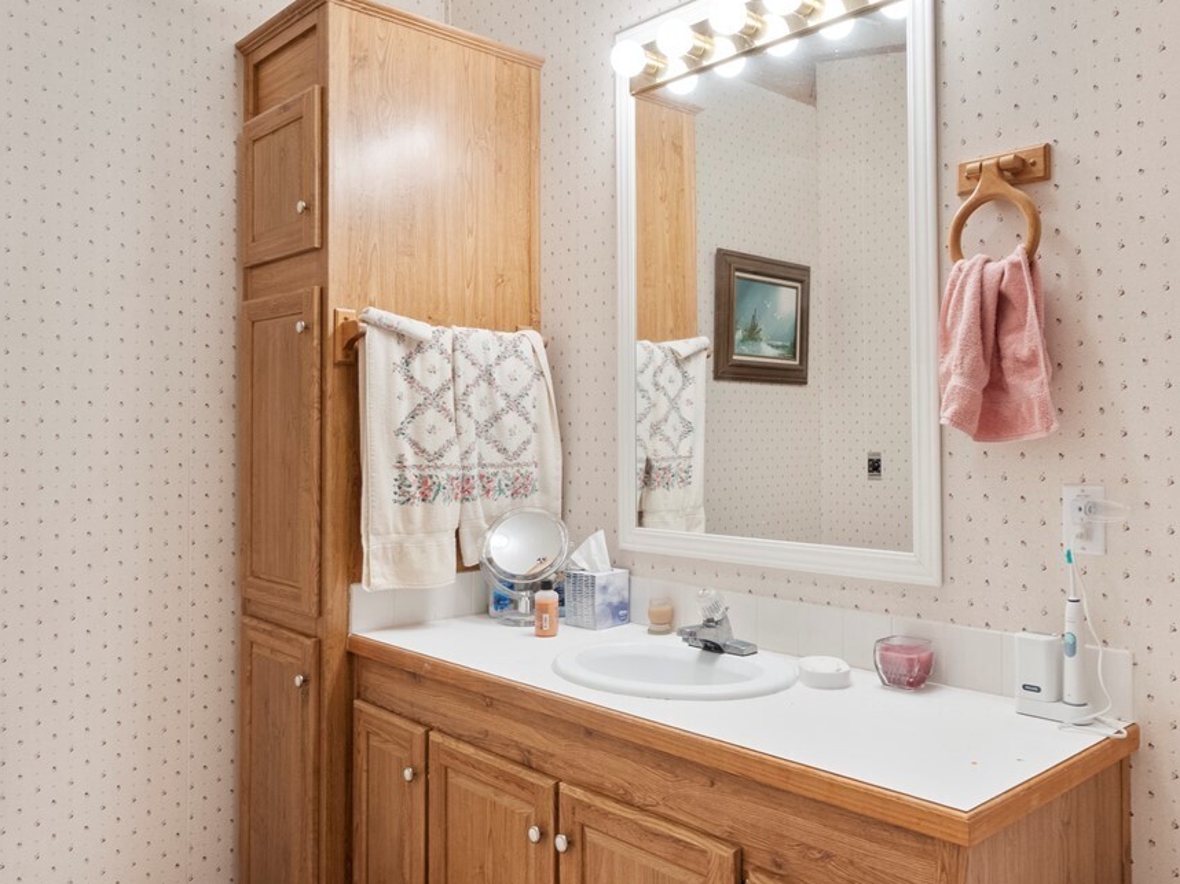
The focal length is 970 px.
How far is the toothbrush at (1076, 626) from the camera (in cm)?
155.6
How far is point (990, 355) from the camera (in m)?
1.629
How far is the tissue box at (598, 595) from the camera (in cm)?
237.0
